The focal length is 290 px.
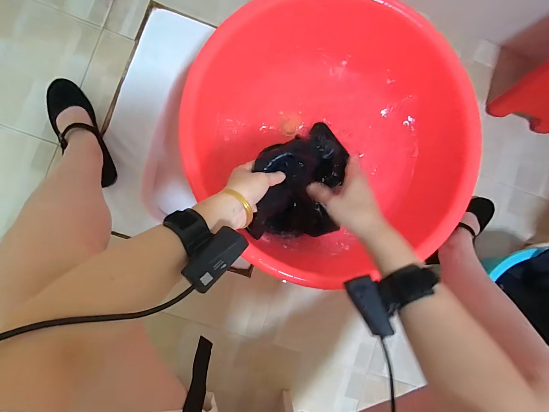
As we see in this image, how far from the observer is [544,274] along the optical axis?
0.646 metres

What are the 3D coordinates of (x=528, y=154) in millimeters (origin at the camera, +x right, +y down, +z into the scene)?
(736, -149, 870)

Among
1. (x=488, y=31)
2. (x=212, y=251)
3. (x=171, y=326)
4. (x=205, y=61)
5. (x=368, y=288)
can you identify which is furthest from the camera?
(x=488, y=31)

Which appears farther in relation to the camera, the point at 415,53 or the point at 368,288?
the point at 415,53

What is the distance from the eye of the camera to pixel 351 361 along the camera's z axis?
0.768 metres

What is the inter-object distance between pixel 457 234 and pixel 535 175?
42.8cm

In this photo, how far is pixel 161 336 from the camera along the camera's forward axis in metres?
0.622

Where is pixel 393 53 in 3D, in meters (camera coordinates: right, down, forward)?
(0.274, -0.352, 0.681)

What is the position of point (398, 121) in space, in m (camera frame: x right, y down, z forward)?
(0.303, -0.207, 0.722)

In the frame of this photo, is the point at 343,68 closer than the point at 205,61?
No

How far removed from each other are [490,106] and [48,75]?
115.5cm

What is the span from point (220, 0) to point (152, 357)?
806mm

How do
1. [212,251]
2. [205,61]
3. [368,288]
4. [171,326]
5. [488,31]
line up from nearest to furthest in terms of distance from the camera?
[212,251], [368,288], [205,61], [171,326], [488,31]

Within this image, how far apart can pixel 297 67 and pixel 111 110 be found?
46.2 cm

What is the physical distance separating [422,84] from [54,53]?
860 mm

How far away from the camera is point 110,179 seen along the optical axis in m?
0.650

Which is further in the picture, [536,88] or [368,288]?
[536,88]

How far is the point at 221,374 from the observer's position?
66.3cm

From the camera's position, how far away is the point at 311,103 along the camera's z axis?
2.410ft

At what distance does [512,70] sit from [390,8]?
42.2 centimetres

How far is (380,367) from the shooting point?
30.07 inches

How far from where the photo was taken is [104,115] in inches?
26.58

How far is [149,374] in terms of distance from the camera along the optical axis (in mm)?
365
